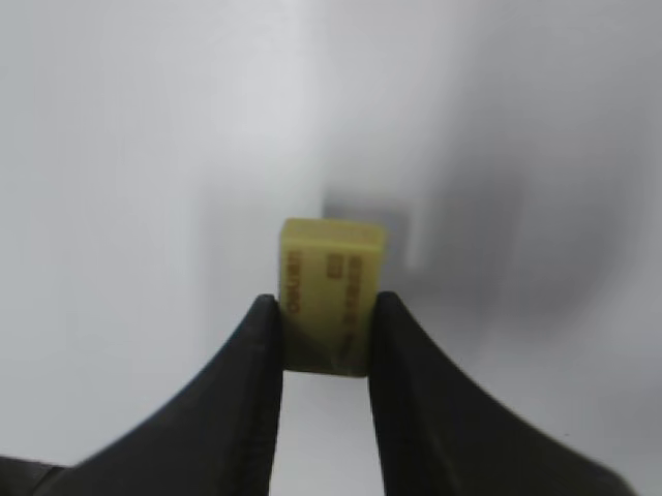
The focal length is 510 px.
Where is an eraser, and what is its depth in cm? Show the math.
Pixel: (329, 292)
Opposite edges: (319, 373), (335, 219)
Apparent size = √((335 − 319)² + (373 − 219)²) = 155 px
True size ≈ 3.3 cm
Distance from the camera = focal length × true size / apparent size = 510 × 3.3 / 155 = 10.9 cm
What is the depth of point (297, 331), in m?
0.106
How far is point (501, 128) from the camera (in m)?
0.114
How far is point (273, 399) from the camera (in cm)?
10.1
